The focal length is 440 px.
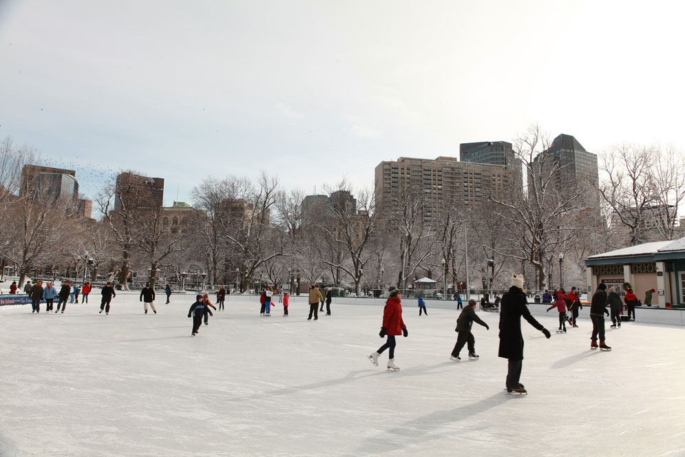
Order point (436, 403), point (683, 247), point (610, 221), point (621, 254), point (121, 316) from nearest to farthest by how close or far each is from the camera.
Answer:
1. point (436, 403)
2. point (121, 316)
3. point (683, 247)
4. point (621, 254)
5. point (610, 221)

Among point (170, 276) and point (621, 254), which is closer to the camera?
point (621, 254)

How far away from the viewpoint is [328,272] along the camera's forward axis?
56594 millimetres

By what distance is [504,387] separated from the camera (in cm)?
673

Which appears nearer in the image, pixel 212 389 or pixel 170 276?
pixel 212 389

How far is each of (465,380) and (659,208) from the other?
143ft

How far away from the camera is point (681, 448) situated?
13.6ft

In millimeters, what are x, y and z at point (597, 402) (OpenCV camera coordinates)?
(3416, 2340, 5863)

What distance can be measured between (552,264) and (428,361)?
44500mm

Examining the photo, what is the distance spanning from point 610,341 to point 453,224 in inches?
1377

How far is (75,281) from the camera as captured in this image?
5303cm

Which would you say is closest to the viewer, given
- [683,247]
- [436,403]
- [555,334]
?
[436,403]

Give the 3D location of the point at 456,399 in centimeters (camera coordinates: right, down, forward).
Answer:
(156, 234, 598)

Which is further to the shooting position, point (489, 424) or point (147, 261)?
point (147, 261)

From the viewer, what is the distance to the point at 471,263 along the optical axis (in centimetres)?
5294

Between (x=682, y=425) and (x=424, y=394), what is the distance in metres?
2.97

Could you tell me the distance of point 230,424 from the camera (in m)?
4.76

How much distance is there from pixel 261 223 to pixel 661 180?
40.3 metres

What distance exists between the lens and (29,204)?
3922 centimetres

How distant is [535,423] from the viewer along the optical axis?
194 inches

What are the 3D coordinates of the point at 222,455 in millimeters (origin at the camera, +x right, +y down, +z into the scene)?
(-1061, 1998, 3852)

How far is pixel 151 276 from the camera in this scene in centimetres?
4844

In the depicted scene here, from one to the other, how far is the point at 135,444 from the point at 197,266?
66690 millimetres
